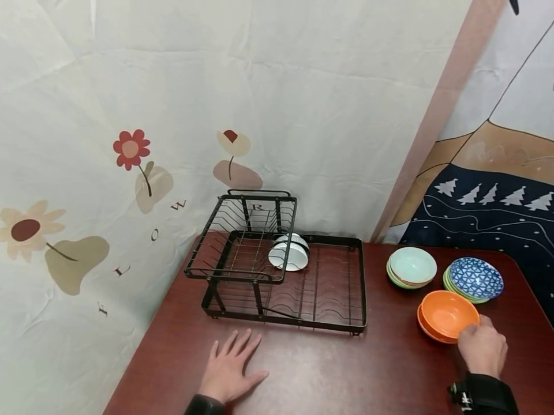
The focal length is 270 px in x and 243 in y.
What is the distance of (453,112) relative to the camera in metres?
0.493

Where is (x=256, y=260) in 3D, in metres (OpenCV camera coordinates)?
(-0.045, 0.132, 0.606)

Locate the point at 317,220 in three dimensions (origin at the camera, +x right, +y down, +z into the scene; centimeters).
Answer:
(12.4, 4.5, 80.8)

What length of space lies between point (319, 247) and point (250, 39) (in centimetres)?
62.7

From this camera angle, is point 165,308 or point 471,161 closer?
point 471,161

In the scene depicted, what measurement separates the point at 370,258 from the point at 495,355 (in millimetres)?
393

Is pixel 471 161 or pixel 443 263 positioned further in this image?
pixel 443 263

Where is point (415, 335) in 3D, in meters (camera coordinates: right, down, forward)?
(0.333, 0.344, 0.630)

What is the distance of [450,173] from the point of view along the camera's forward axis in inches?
23.83

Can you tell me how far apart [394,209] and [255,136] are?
432 millimetres

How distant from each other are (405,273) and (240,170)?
518mm

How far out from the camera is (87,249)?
551mm

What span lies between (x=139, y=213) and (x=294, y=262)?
42.4 cm

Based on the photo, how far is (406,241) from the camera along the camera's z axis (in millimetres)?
813

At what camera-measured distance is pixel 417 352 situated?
60.1 cm

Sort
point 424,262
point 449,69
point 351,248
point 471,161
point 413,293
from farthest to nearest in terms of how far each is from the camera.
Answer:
point 351,248
point 413,293
point 424,262
point 471,161
point 449,69

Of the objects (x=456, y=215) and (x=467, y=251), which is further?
(x=467, y=251)

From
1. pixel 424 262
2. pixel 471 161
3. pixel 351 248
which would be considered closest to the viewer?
pixel 471 161

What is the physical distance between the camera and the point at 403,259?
27.03 inches

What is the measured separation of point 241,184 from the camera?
764 millimetres

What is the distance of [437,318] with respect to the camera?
58.5 centimetres

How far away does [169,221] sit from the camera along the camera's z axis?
809 mm

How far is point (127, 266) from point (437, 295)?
0.730 m
